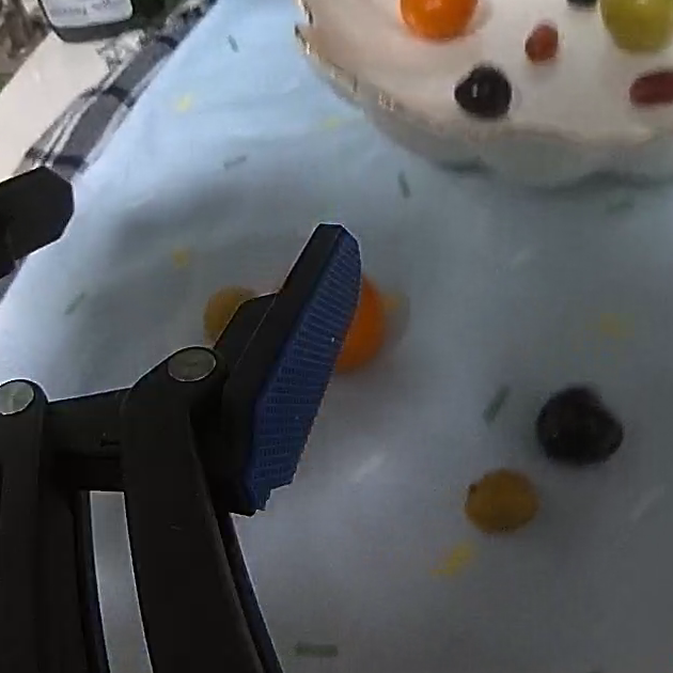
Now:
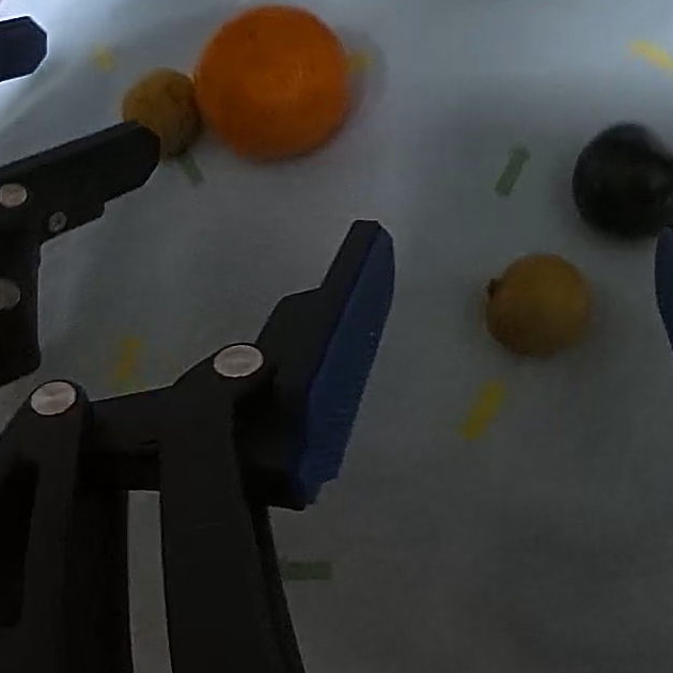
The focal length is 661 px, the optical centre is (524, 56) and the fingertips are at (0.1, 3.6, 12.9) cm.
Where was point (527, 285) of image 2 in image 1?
[495, 487]
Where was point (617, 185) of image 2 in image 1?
[566, 433]
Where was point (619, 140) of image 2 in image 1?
[573, 398]
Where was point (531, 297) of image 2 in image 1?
[497, 495]
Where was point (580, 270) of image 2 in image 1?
[533, 484]
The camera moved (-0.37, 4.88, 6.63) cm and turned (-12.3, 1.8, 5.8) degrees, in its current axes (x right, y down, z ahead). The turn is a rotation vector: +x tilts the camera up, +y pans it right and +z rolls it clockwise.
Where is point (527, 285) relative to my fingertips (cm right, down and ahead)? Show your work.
In image 1: (495, 487)
Lens distortion: too large to triangulate
Depth by eye ≈ 13.4 cm
Right of the camera ≈ 0.1 cm
Down from the camera ≈ 4.8 cm
Offset = (right, down, depth) − fingertips = (0.1, 4.8, 13.4) − (0.1, 3.6, 12.9) = (0.0, 1.2, 0.5) cm
Between the fingers? maybe
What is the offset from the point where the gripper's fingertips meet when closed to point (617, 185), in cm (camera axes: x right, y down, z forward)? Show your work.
In image 1: (566, 433)
Lens distortion: too large to triangulate
Depth by eye ≈ 14.7 cm
Right of the camera = (x − centre x) × depth / focal length = (617 − 524) × 14.7 / 661 = 2.1 cm
Down from the camera = (y − centre y) × depth / focal length = (185 − 56) × 14.7 / 661 = 2.9 cm
Offset = (right, down, depth) − fingertips = (2.1, 2.9, 14.7) − (0.1, 3.6, 12.9) = (2.0, -0.7, 1.8) cm
Between the fingers? no
